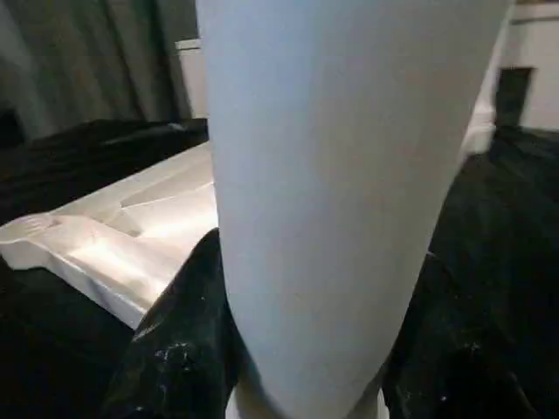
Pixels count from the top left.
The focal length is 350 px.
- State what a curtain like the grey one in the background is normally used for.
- It is normally used to cover a window or screen off a space.
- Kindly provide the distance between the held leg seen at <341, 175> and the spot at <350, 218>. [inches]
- Close to 0.3 inches.
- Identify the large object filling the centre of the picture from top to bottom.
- It is a smooth white cylinder that tapers towards the bottom, resembling a furniture leg.
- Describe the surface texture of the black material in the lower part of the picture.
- shiny and wrinkled
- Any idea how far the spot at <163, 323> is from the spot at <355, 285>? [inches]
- About 1.4 inches.
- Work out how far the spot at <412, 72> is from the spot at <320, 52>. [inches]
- Approximately 0.5 inches.
